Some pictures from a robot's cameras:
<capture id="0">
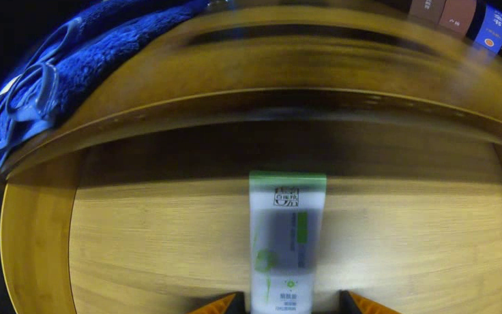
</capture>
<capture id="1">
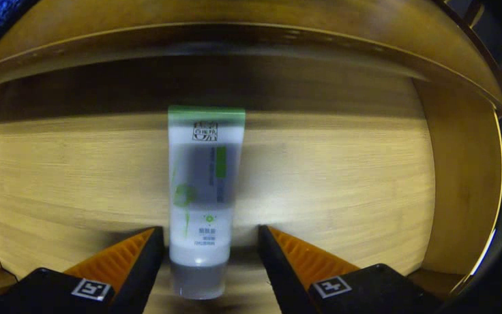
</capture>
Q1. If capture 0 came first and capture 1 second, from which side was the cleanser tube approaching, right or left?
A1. Right

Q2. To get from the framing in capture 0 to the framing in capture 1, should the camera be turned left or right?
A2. Right

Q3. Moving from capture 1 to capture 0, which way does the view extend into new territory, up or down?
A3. Up

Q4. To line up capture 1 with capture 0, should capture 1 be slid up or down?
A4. Down

